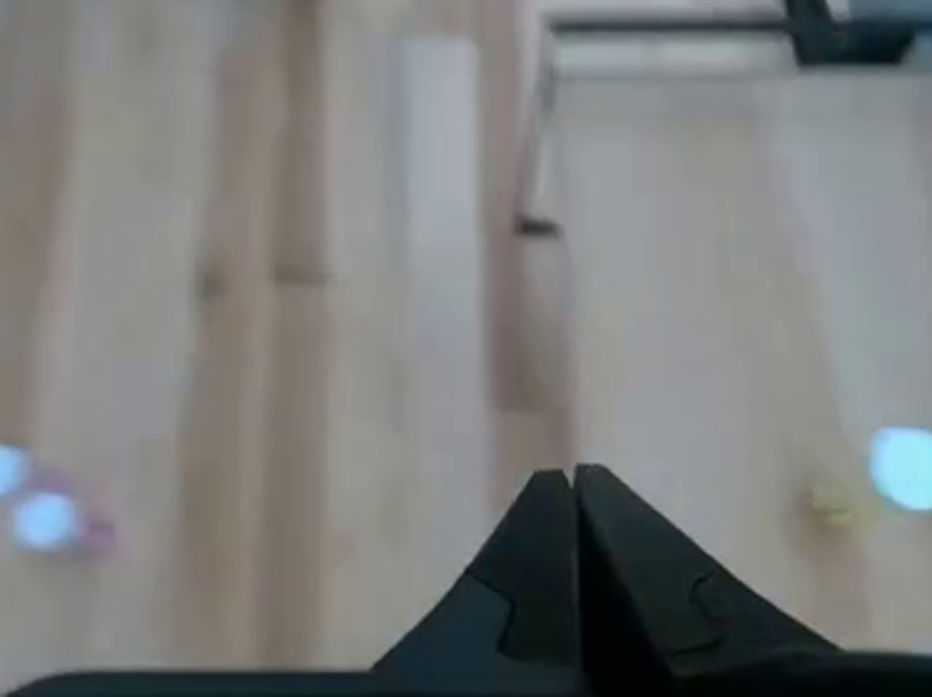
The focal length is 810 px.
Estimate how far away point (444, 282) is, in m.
0.497
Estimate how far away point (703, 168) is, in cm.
35.7
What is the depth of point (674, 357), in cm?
32.8
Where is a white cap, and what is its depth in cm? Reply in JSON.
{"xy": [913, 471], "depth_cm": 25.3}
